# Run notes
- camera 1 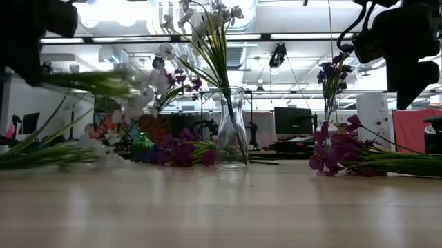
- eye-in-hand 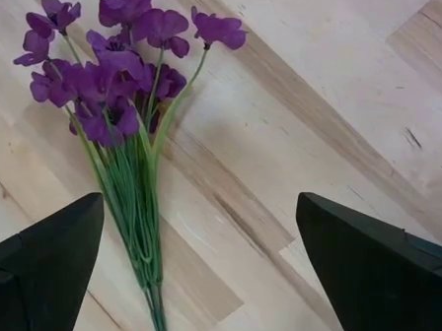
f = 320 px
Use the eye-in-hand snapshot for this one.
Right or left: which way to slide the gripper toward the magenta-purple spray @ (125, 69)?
Left
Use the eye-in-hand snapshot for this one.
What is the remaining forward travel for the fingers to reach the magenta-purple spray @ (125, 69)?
About 3.2 in
